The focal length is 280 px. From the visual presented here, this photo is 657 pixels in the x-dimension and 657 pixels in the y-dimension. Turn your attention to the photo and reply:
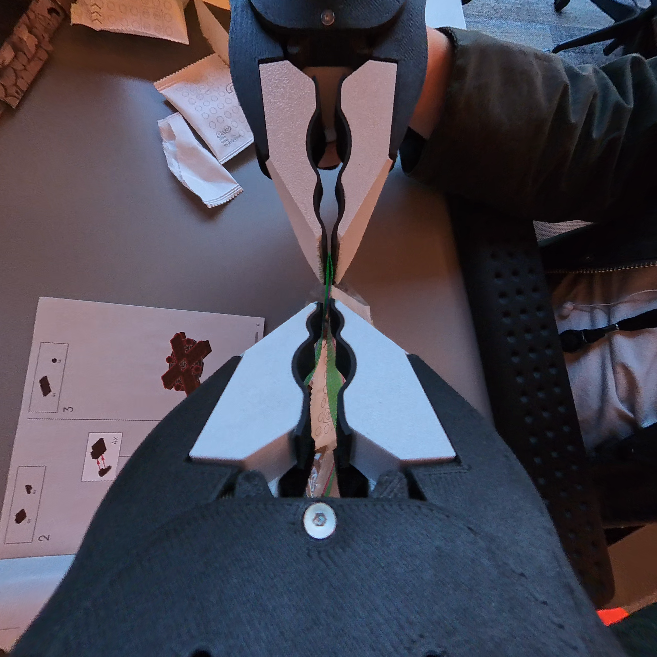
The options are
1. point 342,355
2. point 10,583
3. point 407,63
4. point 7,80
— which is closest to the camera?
point 342,355

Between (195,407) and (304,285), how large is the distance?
205 mm

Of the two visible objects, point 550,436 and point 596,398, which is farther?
point 596,398

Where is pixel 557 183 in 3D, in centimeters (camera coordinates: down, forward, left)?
(-14.0, 26.8, -22.2)

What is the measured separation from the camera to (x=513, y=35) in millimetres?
1310

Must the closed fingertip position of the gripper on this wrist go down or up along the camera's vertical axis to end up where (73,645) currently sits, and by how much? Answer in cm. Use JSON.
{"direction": "down", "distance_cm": 5.8}

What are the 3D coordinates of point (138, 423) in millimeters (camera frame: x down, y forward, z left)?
(79, 229, 158)

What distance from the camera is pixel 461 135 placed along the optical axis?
0.234 m

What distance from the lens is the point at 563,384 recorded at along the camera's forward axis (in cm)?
30.7

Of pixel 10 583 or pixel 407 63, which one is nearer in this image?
pixel 407 63

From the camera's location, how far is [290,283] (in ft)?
0.881

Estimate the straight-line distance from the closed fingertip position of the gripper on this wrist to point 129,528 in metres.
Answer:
0.119

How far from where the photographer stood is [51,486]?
213 millimetres

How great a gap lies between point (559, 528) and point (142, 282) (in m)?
0.476

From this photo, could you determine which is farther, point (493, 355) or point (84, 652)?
point (493, 355)

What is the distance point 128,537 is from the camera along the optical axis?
2.03 inches

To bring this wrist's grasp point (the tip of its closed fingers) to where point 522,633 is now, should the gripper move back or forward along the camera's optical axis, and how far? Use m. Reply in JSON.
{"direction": "back", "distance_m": 0.114}

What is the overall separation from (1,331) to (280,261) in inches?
8.85

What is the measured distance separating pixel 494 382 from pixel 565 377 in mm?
88

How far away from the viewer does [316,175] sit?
0.130 metres

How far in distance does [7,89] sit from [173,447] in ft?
1.126

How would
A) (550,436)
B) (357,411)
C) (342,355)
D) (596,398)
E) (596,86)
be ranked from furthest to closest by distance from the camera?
(596,398) → (550,436) → (596,86) → (342,355) → (357,411)

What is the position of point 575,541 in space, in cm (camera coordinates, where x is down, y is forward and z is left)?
(22.5, 29.1, -26.0)

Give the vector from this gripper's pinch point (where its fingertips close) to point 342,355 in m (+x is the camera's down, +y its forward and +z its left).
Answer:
(0.024, -0.049, -0.006)

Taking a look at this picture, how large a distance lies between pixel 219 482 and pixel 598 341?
0.469 m

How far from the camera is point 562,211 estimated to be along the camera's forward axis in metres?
0.296

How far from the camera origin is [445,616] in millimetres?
40
